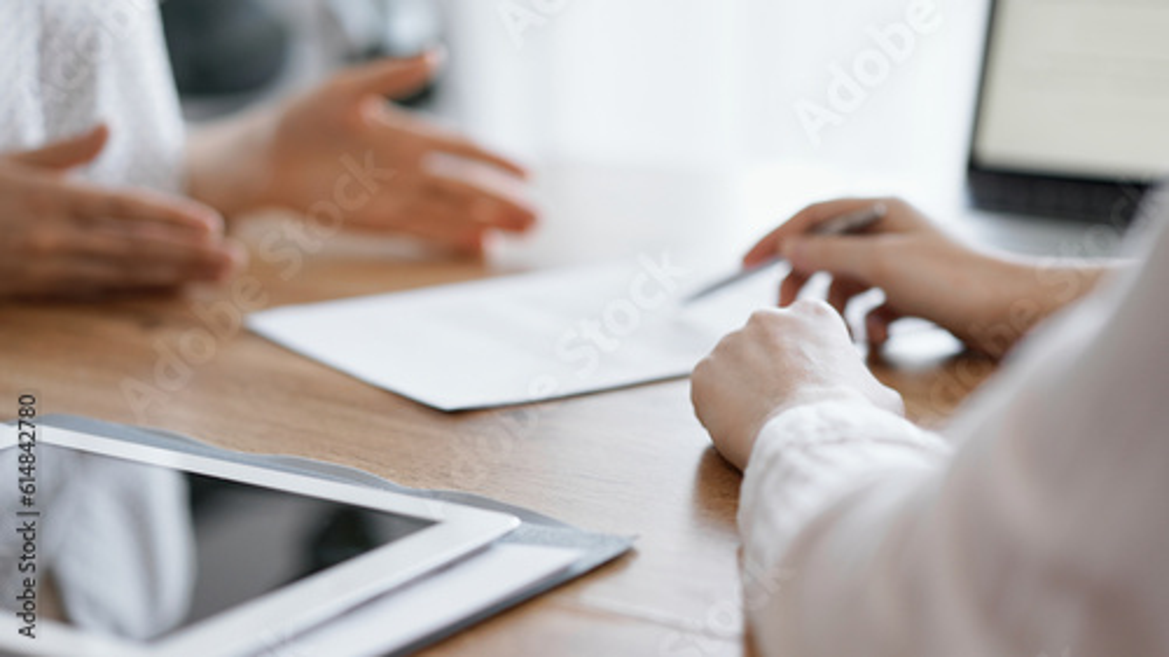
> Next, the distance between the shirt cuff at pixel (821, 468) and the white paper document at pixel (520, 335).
~327 mm
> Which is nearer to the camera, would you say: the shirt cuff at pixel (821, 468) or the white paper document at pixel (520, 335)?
The shirt cuff
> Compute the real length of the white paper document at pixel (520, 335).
~282 mm
